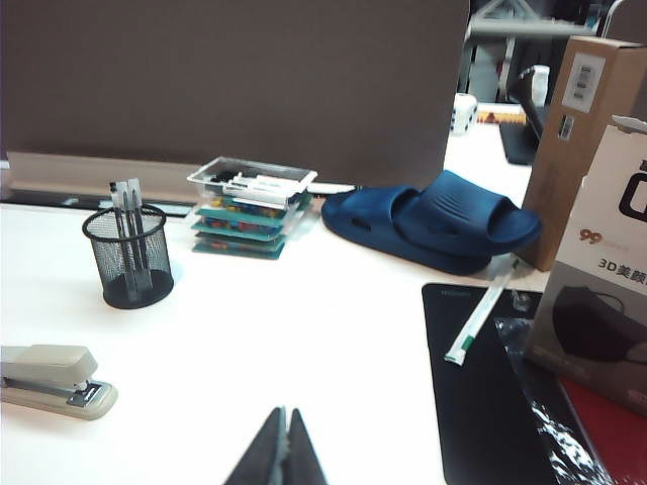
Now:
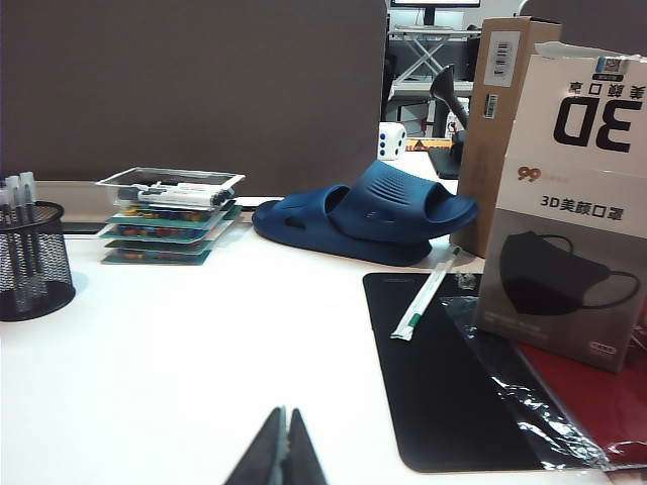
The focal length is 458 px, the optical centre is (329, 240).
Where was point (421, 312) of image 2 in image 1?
[474, 334]
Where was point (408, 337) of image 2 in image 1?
[460, 362]
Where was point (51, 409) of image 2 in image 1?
[164, 399]
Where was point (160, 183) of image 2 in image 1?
[241, 175]
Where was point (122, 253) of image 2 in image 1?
[210, 242]
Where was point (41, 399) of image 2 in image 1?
[156, 389]
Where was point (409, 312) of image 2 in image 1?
[463, 333]
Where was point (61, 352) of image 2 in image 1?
[167, 344]
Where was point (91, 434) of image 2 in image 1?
[197, 427]
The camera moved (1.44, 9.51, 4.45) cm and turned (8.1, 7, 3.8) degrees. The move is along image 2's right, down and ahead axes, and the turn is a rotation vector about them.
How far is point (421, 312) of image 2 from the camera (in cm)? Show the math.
Match in image 1: (474, 334)
Lens distortion: small
With the camera's turn undone = (474, 334) rotated by (-8.1, -7, -3.8) degrees = (427, 392)
Parallax in y = 392 − 312 = 80 px
Pixels from centre = 392 − 240 = 152 px
Depth = (focal length × move down − pixels from centre × move ahead) / parallax = (458 × 9.51 − 152 × 4.45) / 80 = (4355.58 − 676.4) / 80 = 3679.18 / 80 = 46.0 cm
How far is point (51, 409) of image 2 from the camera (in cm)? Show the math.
Match in image 1: (164, 399)
Lens distortion: small
With the camera's turn undone = (164, 399) rotated by (-8.1, -7, -3.8) degrees = (99, 502)
Parallax in y = 502 − 409 = 93 px
Pixels from centre = 502 − 240 = 262 px
Depth = (focal length × move down − pixels from centre × move ahead) / parallax = (458 × 9.51 − 262 × 4.45) / 93 = (4355.58 − 1165.9) / 93 = 3189.68 / 93 = 34.3 cm
